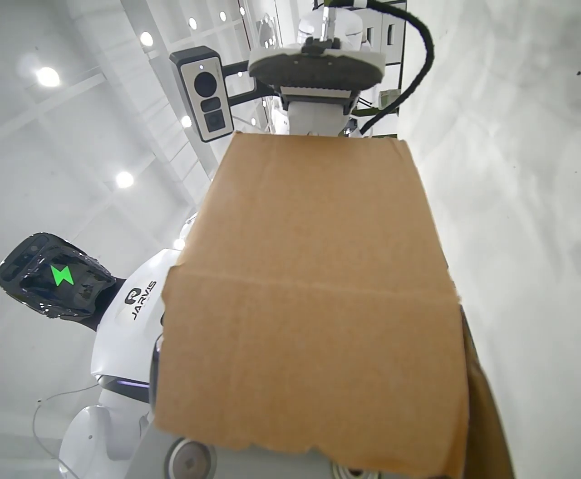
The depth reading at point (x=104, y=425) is 0.3 meters.
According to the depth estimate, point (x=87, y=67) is 3.3 meters from the camera.
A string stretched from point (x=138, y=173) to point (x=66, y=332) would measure 2.9 meters.
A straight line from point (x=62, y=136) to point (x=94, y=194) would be 1.0 meters long.
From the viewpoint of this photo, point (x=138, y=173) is 4.1 meters away.
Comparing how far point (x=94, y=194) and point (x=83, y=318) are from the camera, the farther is point (x=94, y=194).
